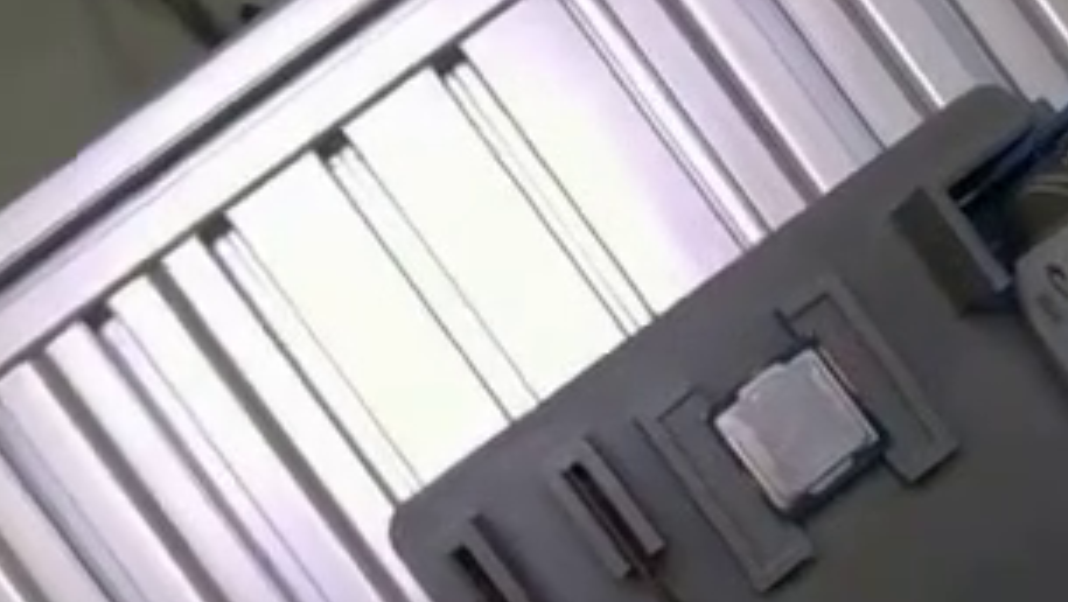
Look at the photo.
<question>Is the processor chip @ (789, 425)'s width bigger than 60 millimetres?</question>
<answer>No.</answer>
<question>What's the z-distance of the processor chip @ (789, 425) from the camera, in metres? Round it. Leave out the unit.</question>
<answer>0.36</answer>
